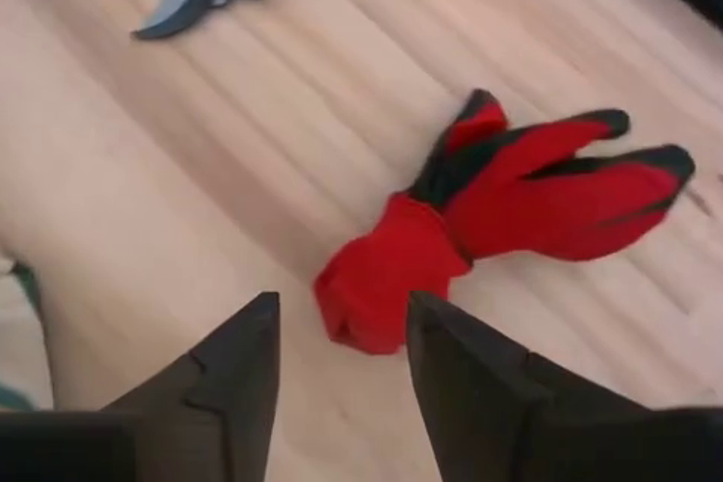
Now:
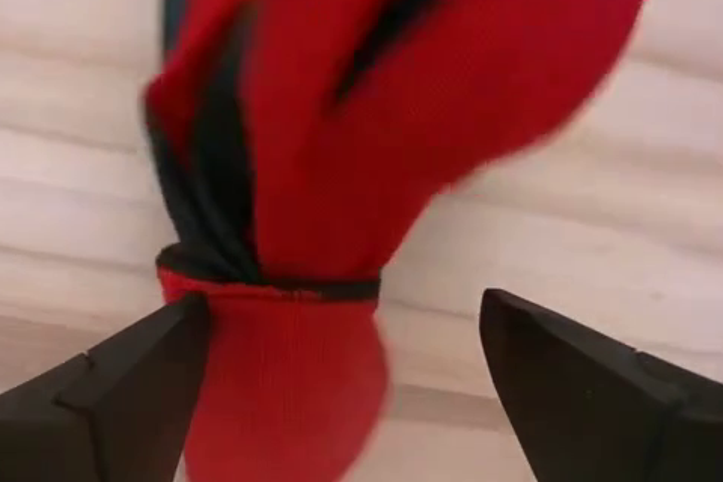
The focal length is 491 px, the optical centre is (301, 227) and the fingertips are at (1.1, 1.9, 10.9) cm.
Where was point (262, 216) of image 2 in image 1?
[456, 201]
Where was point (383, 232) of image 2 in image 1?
[491, 244]
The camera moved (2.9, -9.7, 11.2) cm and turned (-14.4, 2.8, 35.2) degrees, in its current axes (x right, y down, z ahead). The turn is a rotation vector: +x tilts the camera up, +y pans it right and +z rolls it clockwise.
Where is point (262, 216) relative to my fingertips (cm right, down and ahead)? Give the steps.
In image 1: (456, 201)
Lens distortion: small
Corrected for the turn = (456, 201) rotated by (14.4, -2.8, -35.2) degrees = (357, -2)
Shift in y = -2 - 216 = -218 px
Pixels from centre = -2 - 227 = -229 px
Depth = (focal length × move down - pixels from centre × move ahead) / shift = (491 × (-9.7) - (-229) × 11.2) / (-218) = (-4762.7 - (-2564.8)) / (-218) = -2197.9 / (-218) = 10.1 cm
Right of the camera = (x - centre x) × depth / focal length = (262 - 301) × 10.1 / 491 = -0.8 cm
Down from the camera = (y - centre y) × depth / focal length = (216 - 227) × 10.1 / 491 = -0.2 cm
Offset = (right, down, depth) - fingertips = (-0.8, -0.2, 10.1) - (1.1, 1.9, 10.9) = (-1.9, -2.1, -0.8) cm
Between the fingers? no
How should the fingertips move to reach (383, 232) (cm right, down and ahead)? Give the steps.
In image 1: (491, 244)
Lens distortion: small
Corrected for the turn = (491, 244) rotated by (14.4, -2.8, -35.2) degrees = (411, 16)
Shift in y = 16 - 232 = -216 px
Pixels from centre = 16 - 227 = -211 px
Depth = (focal length × move down - pixels from centre × move ahead) / shift = (491 × (-9.7) - (-211) × 11.2) / (-216) = (-4762.7 - (-2363.2)) / (-216) = -2399.5 / (-216) = 11.1 cm
Right of the camera = (x - centre x) × depth / focal length = (383 - 301) × 11.1 / 491 = 1.9 cm
Down from the camera = (y - centre y) × depth / focal length = (232 - 227) × 11.1 / 491 = 0.1 cm
Offset = (right, down, depth) - fingertips = (1.9, 0.1, 11.1) - (1.1, 1.9, 10.9) = (0.8, -1.8, 0.2) cm
Between the fingers? maybe
